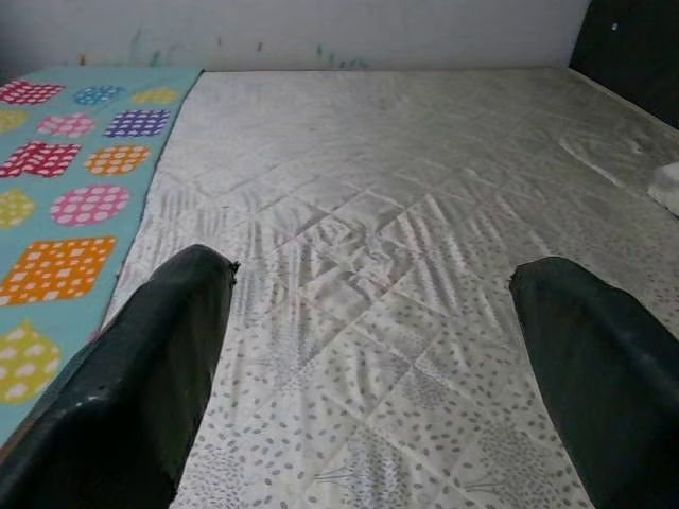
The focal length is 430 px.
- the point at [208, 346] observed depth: 8.6 cm.
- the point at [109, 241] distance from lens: 66.5 cm.
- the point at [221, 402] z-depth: 46.0 cm.
